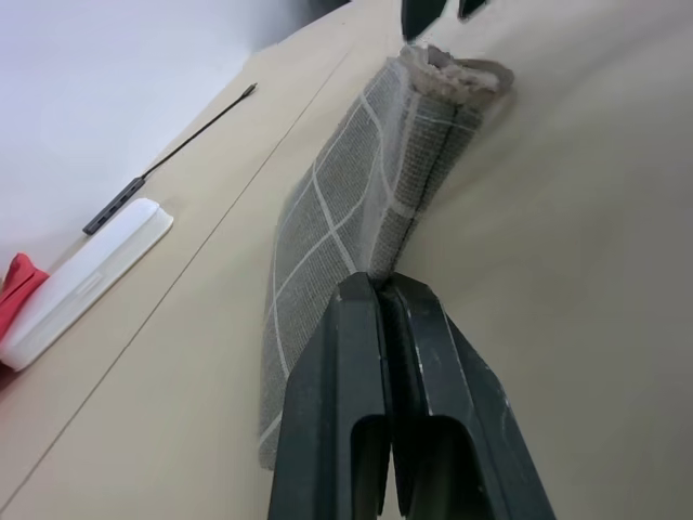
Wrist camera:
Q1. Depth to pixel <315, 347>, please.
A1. 2.7 inches

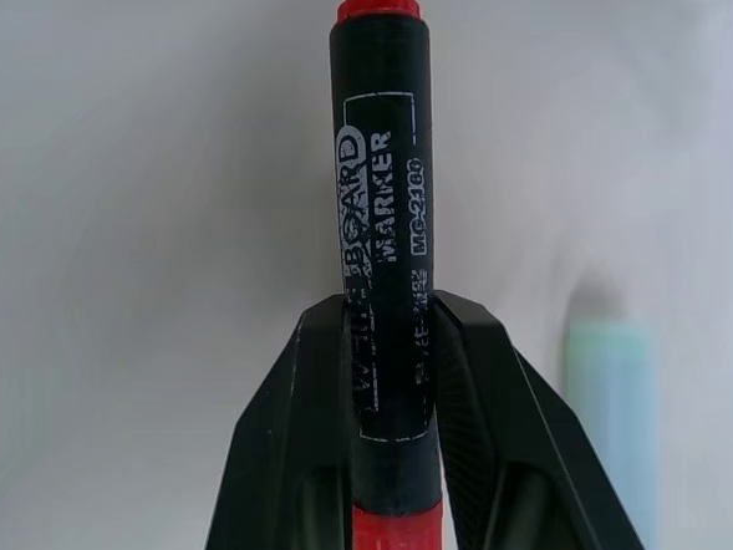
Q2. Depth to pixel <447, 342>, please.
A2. 3.2 inches

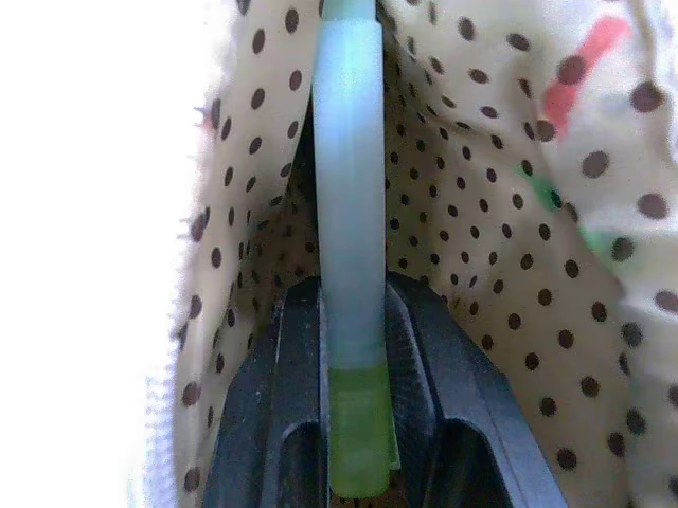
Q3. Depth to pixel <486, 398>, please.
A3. 2.4 inches

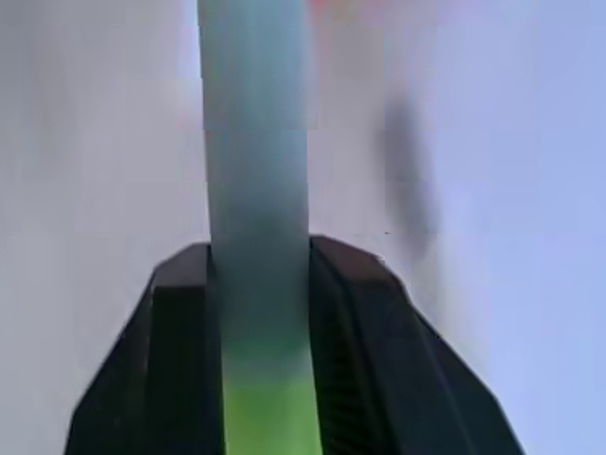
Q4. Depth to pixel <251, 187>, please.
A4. 3.5 inches

